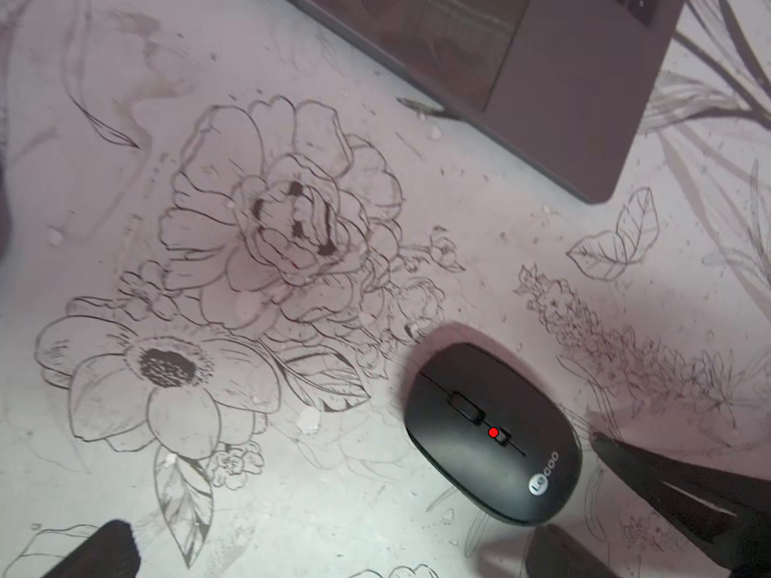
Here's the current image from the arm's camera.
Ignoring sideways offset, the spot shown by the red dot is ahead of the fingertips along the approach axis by 8.0cm.
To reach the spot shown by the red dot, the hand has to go right.
